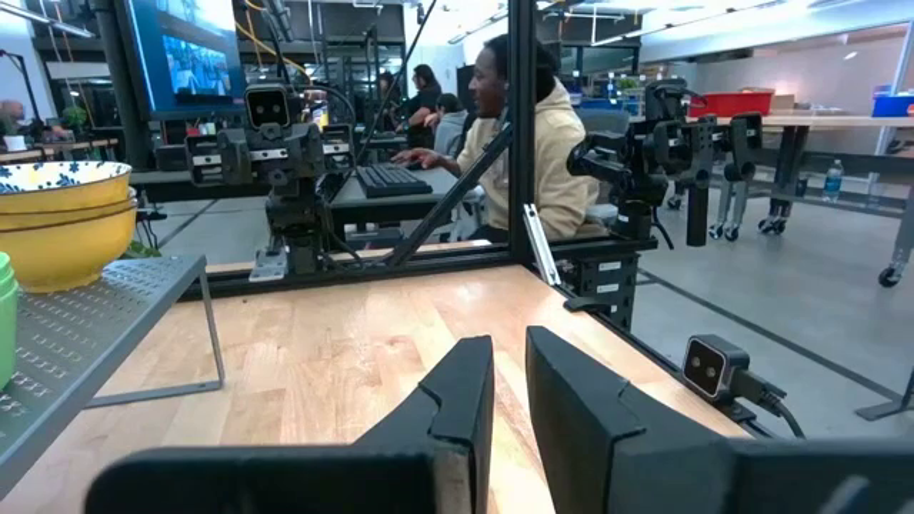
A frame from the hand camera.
> distance from camera to the bowl near <62, 252>, in cm? A rough figure will do. Say it as you would aloud.
thirty-two centimetres
> Is the gripper to the left of the bowl near <62, 252> in the image? (Y/N)
N
